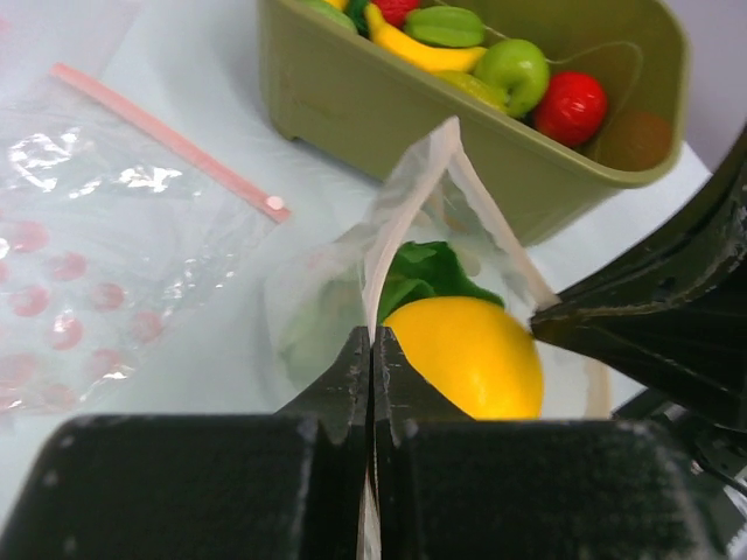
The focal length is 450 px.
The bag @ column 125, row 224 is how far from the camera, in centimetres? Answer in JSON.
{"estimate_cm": 40.1}
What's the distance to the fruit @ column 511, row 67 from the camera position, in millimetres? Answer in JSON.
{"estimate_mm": 483}
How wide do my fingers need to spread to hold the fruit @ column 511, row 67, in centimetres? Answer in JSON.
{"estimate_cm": 7.9}
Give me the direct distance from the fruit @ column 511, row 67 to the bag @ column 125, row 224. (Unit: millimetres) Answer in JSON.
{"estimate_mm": 418}
